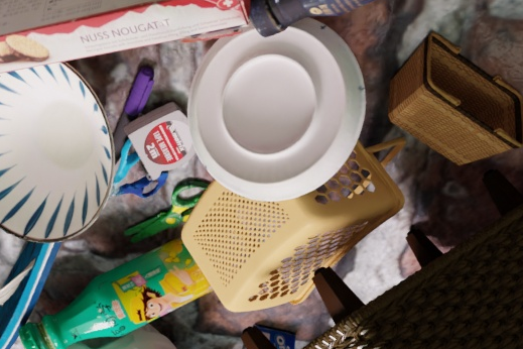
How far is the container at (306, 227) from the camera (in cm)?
86.7
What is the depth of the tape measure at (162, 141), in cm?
86.8
